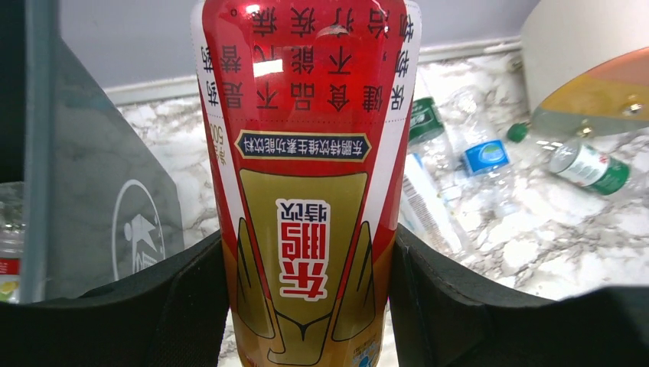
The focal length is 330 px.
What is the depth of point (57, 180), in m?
0.170
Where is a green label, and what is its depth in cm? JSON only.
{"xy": [611, 181], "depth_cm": 53.5}
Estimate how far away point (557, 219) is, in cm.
56.7
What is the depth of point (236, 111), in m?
0.088
